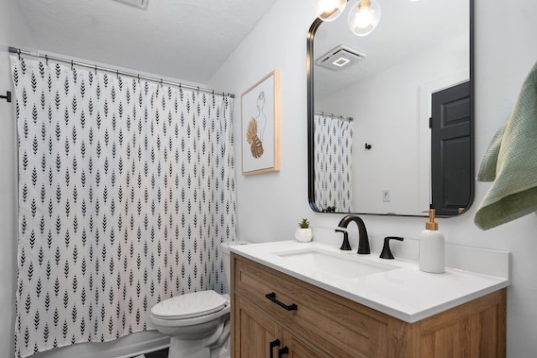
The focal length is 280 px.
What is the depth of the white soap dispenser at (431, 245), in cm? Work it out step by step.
Edge pixels: (431, 207), (431, 273)
Actual size ≈ 20.6 cm
Apparent size = 273 − 207 = 66 px
Depth = focal length × actual size / apparent size = 280 × 20.6 / 66 = 87.4 cm
